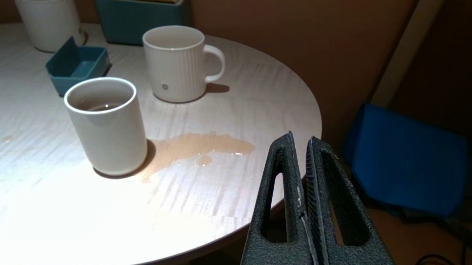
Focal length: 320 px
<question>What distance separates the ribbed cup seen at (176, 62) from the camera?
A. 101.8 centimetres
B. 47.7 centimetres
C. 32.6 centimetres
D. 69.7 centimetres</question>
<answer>B</answer>
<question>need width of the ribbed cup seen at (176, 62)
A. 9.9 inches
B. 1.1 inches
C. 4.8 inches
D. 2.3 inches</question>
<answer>C</answer>
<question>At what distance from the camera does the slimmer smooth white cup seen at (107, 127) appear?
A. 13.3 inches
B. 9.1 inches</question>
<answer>A</answer>
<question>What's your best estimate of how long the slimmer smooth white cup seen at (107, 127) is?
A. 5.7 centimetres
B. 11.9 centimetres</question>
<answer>B</answer>
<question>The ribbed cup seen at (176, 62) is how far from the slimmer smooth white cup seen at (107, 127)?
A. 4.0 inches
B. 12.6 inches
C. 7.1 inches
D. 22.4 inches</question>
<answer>C</answer>
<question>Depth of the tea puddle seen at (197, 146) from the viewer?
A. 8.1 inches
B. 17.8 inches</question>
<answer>B</answer>
